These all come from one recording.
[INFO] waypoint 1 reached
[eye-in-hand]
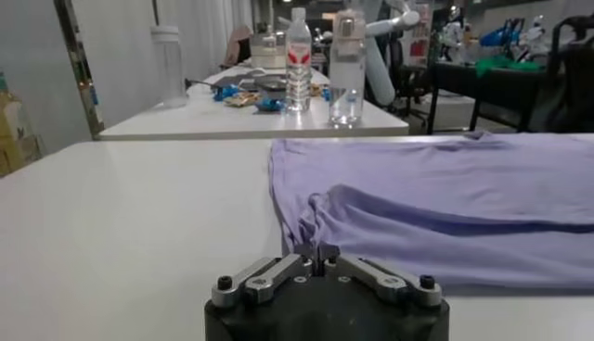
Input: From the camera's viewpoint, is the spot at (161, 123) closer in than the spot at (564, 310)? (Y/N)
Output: N
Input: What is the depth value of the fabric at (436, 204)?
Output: About 304 millimeters
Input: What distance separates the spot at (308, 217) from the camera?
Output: About 270 millimeters
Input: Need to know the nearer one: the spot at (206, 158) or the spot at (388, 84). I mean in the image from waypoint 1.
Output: The spot at (206, 158)
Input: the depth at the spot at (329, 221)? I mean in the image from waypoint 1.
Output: About 275 millimeters
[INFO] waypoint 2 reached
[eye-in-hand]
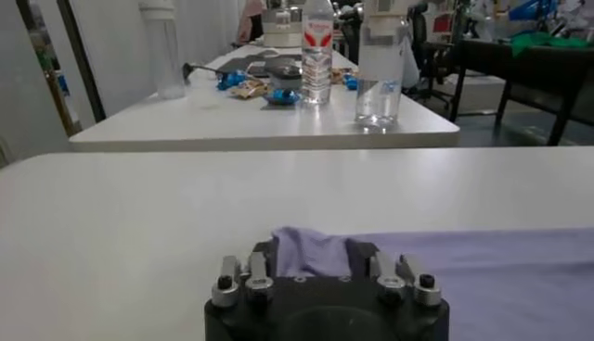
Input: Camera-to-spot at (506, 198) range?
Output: About 285 millimeters
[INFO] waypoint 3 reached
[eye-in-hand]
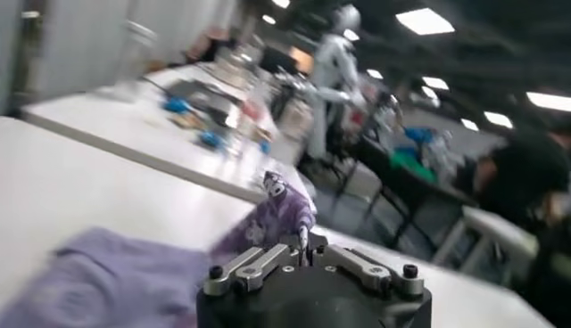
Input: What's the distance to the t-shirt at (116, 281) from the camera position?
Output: About 263 millimeters
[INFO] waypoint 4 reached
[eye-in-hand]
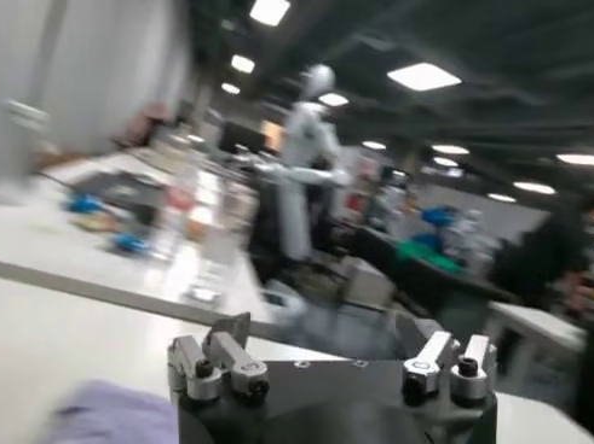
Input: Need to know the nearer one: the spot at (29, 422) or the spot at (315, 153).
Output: The spot at (29, 422)
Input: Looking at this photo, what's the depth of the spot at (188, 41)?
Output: About 6445 millimeters
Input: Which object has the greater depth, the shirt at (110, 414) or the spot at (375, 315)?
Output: The spot at (375, 315)
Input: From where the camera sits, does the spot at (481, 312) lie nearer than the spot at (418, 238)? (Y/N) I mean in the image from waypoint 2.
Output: Y
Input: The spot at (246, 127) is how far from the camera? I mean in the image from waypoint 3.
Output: About 752 millimeters
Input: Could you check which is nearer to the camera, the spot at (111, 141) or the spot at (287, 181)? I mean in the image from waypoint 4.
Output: The spot at (287, 181)
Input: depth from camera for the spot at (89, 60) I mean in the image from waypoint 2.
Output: About 1605 millimeters
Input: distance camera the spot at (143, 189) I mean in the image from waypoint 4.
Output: About 1379 millimeters
